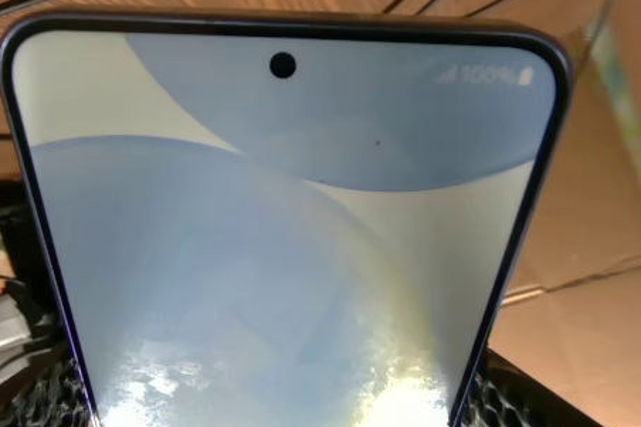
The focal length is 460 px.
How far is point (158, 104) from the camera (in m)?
0.063
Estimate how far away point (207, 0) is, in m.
0.266
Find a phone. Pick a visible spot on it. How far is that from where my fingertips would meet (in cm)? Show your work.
Where the fingertips would meet: pixel (279, 367), depth ≈ 9.5 cm
Phone: pixel (284, 165), depth ≈ 6.6 cm
Ahead = object depth - fingertip depth = 6.6 - 9.5 = -2.9 cm
Right of the fingertips ≈ 0.1 cm
Down from the fingertips ≈ -3.9 cm
Distance = √(ahead² + right² + down²) = √((-2.9)² + 0.1² + (-3.9)²) = 4.9 cm
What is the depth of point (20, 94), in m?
0.063
